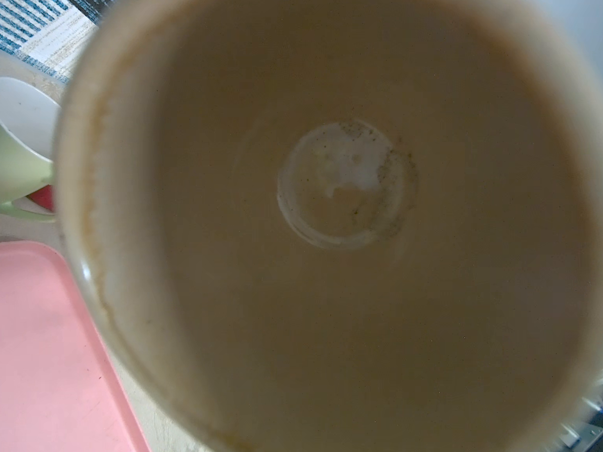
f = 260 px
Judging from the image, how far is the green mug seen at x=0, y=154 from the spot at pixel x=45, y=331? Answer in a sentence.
The segment joining the green mug seen at x=0, y=154 and the spot at pixel x=45, y=331 has a length of 16.0cm.
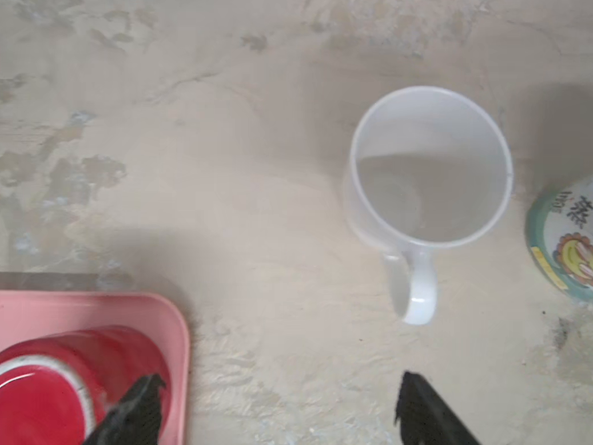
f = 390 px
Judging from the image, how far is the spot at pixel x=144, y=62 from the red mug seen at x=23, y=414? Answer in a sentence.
The segment joining the spot at pixel x=144, y=62 and the red mug seen at x=23, y=414 has a length of 25.4cm.
